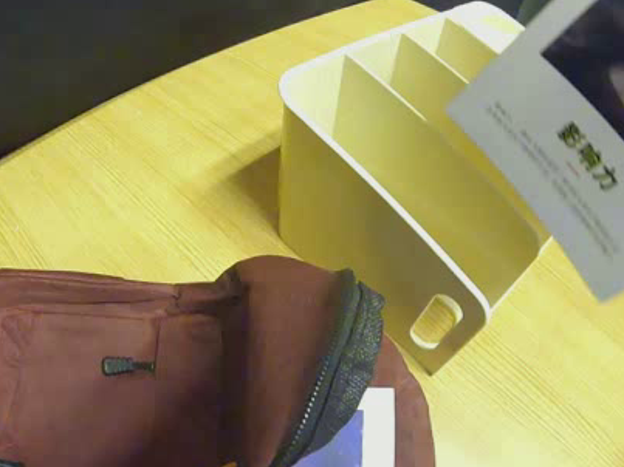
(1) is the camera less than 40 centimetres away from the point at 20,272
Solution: Yes
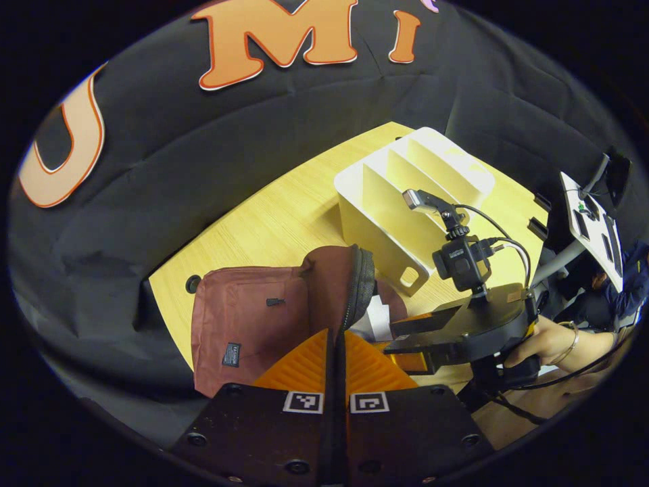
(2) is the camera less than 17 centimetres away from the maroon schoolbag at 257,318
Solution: No
